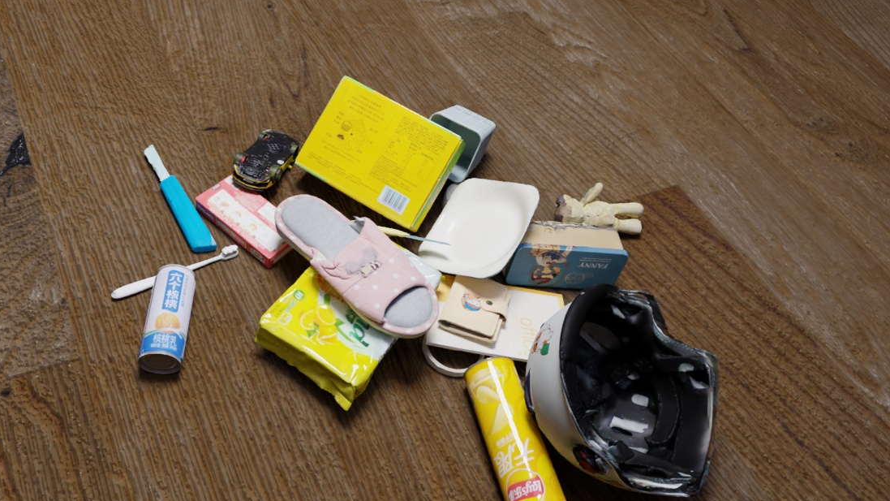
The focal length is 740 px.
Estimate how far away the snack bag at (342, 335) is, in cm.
99.0
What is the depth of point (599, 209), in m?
1.156
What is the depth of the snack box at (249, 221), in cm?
108.5
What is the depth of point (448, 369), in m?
1.006
